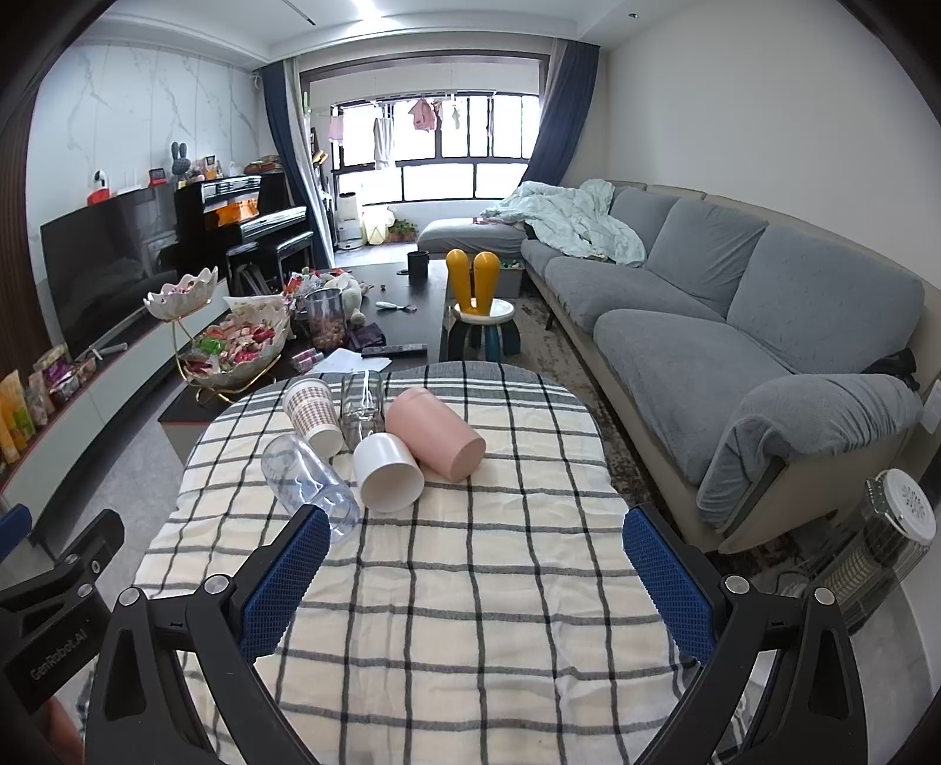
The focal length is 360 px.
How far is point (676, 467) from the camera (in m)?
0.714
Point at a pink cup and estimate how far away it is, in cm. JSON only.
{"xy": [436, 433], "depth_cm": 38.2}
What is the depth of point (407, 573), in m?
0.306
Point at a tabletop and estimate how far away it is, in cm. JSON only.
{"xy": [471, 618], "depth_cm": 27.0}
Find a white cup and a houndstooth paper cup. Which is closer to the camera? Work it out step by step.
White cup: at (389, 474), depth ≈ 34.0 cm
Houndstooth paper cup: at (312, 415), depth ≈ 41.0 cm
Compare the depths: 34.0 < 41.0
Closer to the camera: white cup
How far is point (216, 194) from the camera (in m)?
1.717
